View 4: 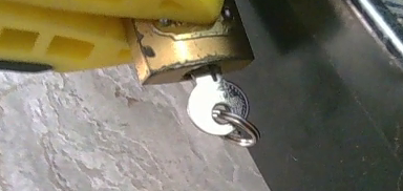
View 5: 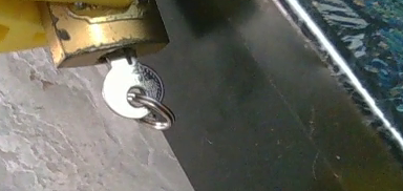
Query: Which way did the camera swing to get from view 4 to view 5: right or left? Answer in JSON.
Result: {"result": "right"}
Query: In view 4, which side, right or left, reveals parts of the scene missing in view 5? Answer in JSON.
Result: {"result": "left"}
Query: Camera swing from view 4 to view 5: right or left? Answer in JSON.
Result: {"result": "right"}
